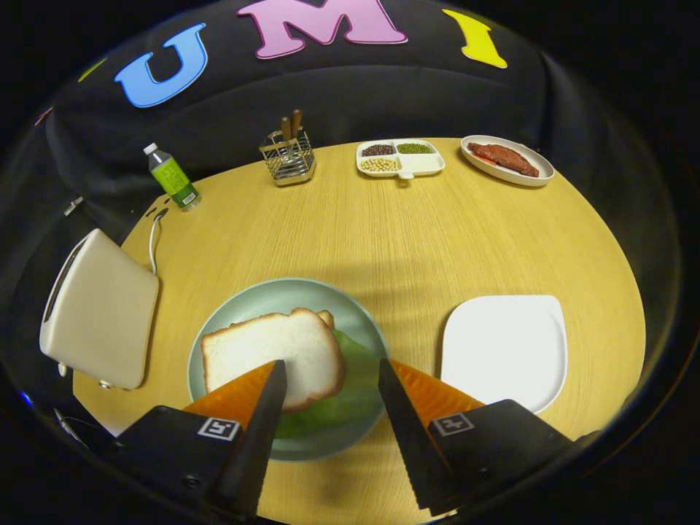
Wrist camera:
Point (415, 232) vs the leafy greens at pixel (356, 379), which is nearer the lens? the leafy greens at pixel (356, 379)
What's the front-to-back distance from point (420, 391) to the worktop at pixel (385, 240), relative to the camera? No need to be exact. 20 centimeters
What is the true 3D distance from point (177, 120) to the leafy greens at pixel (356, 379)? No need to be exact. 78 centimeters
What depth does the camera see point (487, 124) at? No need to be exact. 48 centimeters
